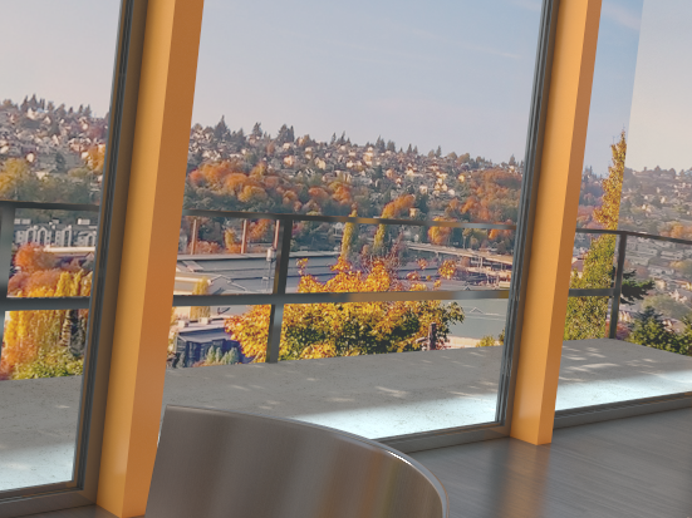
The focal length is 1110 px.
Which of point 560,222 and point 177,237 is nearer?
point 177,237

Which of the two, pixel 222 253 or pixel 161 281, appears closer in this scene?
pixel 161 281

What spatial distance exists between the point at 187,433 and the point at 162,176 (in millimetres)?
2376

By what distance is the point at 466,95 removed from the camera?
16.1ft

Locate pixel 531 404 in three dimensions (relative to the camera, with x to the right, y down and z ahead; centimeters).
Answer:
(89, 69, 531)

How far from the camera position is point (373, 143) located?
457 centimetres

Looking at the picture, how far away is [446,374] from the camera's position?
5.08m

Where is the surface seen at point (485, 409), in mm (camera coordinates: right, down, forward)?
(662, 712, 5299)

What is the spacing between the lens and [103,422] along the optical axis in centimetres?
388

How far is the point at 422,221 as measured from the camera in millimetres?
4830

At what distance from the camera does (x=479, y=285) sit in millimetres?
5142

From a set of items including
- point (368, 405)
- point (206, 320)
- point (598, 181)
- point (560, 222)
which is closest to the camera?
point (206, 320)

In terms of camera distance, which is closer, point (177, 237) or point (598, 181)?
point (177, 237)

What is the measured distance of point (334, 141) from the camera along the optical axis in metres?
4.42

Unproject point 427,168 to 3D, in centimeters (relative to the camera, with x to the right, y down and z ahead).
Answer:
(35, -39, 480)

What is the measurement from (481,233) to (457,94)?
0.67 m

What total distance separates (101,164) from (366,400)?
5.34ft

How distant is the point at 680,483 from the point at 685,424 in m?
1.24

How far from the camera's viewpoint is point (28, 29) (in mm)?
3518

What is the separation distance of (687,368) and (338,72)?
3252 mm

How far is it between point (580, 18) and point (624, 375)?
2055 mm

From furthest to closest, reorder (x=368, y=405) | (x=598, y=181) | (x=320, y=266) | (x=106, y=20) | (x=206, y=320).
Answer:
(x=598, y=181)
(x=368, y=405)
(x=320, y=266)
(x=206, y=320)
(x=106, y=20)

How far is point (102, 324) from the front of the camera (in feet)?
12.5
